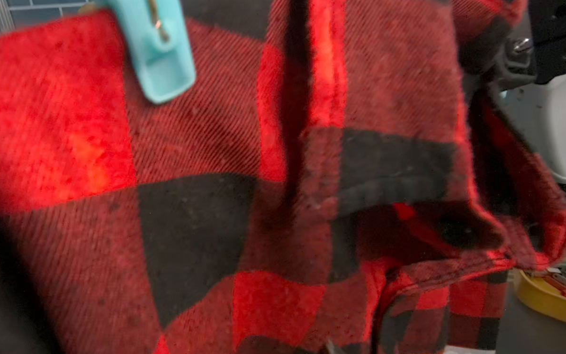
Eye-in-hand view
[request] how far away is the spot at [255, 26] from the camera in this shot
A) 15.6 cm
B) 8.4 cm
C) 4.6 cm
[reply] B
[request] Out of the spot at [22, 249] and the spot at [312, 178], which is closer in?
A) the spot at [312, 178]
B) the spot at [22, 249]
[reply] B
[request] distance from camera to the spot at [297, 280]?
A) 11.7 cm
B) 6.1 cm
[reply] A
